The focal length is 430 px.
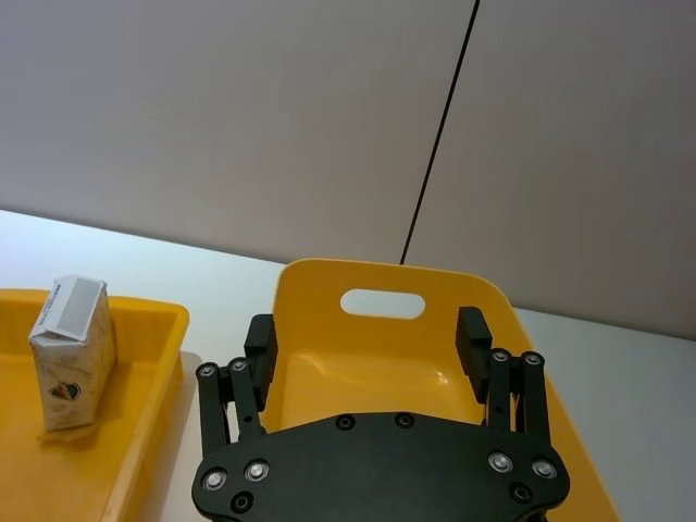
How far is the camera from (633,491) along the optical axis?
0.391m

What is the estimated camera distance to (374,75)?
0.412m

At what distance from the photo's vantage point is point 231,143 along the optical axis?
0.467 metres

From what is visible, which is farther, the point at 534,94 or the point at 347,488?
the point at 534,94

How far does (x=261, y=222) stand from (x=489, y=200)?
0.271 m

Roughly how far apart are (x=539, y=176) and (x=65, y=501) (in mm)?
501

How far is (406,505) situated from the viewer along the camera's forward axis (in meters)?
0.095

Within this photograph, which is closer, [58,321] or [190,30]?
[58,321]

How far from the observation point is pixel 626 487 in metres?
0.392

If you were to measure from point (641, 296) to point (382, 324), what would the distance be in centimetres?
36.7

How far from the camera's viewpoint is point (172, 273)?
0.492 meters

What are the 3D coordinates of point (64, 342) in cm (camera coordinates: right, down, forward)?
(-18.5, 5.3, 27.4)

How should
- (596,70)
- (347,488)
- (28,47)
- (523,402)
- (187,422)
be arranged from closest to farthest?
(347,488)
(523,402)
(187,422)
(596,70)
(28,47)

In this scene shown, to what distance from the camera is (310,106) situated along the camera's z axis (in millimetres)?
436

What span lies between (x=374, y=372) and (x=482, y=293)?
0.438 ft

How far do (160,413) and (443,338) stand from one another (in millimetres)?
263

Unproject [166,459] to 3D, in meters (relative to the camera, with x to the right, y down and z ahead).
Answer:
(-0.141, 0.154, 0.328)

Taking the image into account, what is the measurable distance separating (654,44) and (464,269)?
0.954ft

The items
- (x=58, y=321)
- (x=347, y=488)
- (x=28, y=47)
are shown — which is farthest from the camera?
(x=28, y=47)

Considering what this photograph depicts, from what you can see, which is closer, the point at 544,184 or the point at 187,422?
the point at 187,422

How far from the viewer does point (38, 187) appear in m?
0.512

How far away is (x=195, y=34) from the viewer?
0.403 m

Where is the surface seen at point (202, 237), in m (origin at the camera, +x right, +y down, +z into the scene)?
(-0.188, -0.029, 0.545)
